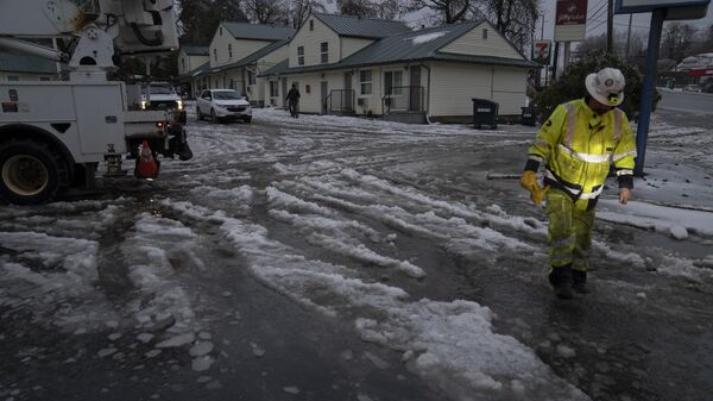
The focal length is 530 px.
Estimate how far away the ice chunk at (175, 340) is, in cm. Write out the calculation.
Opposite edges: (155, 347), (195, 334)
Actual size ≈ 28.0 cm
Apparent size = sqrt((195 - 155)^2 + (347 - 334)^2) = 42 px
Depth = focal length * actual size / apparent size = 530 * 28.0 / 42 = 353.3 cm
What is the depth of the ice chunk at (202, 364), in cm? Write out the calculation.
Opposite edges: (191, 365), (214, 361)
Actual size ≈ 14.9 cm
Apparent size = sqrt((214 - 191)^2 + (365 - 361)^2) = 23 px
Depth = focal length * actual size / apparent size = 530 * 14.9 / 23 = 343.3 cm
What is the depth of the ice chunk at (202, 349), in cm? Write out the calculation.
Opposite edges: (188, 351), (213, 346)
Actual size ≈ 16.5 cm
Apparent size = sqrt((213 - 188)^2 + (351 - 346)^2) = 25 px
Depth = focal length * actual size / apparent size = 530 * 16.5 / 25 = 349.8 cm
